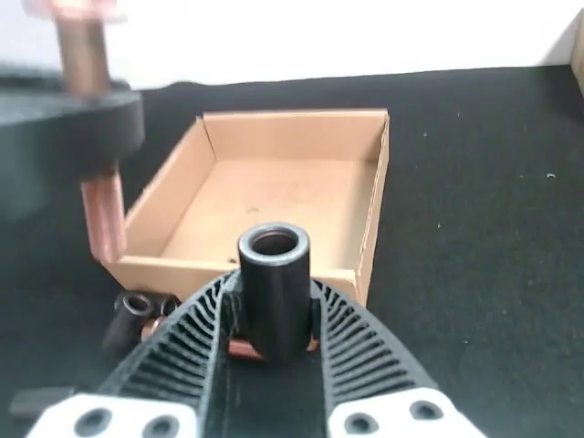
i need the depth for the surface at [129, 340]
(in centimeters) Just the number. 23.5
The black sleeve at pixel [273, 290] to the surface at [273, 58], how far in centimeters? Just the number. 39.9
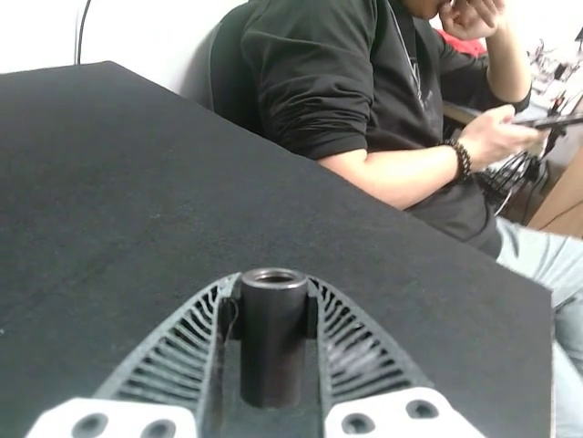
i need the depth for the black sleeve at pixel [271, 337]
(in centimeters) Just the number. 11.8
The surface at [139, 45] to the black sleeve at pixel [271, 337], how far in centimeters? Just the number. 65.2
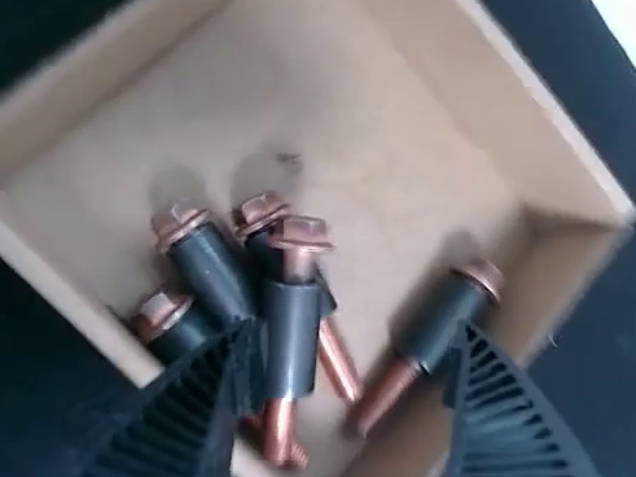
i need the depth for the cardboard box at pixel [448, 64]
(in centimeters) Just the number. 21.7
The cardboard box at pixel [448, 64] to the surface at [178, 436], how far in centimeters? Just the number. 17.0
